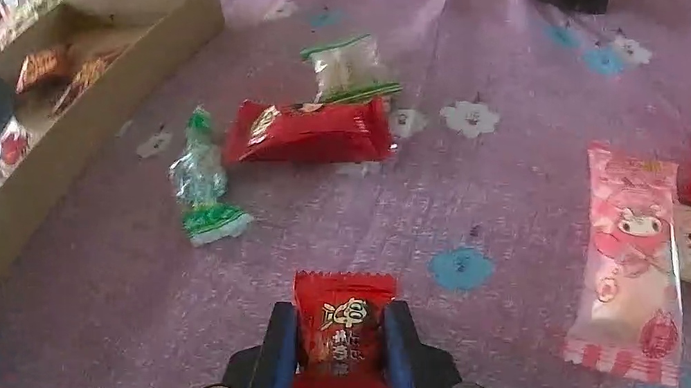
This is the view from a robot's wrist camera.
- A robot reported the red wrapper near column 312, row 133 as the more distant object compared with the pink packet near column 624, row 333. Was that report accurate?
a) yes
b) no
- a)
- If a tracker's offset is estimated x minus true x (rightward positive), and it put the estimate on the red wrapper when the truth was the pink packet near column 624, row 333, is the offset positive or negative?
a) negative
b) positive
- a)
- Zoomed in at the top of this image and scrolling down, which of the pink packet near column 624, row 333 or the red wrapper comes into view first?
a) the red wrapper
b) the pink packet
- a)
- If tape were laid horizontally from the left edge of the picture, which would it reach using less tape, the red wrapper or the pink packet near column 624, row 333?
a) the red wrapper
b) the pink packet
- a)
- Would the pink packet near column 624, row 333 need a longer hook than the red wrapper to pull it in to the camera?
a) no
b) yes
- a)
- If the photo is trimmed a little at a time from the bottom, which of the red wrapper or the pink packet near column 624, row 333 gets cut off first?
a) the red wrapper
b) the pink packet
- b)
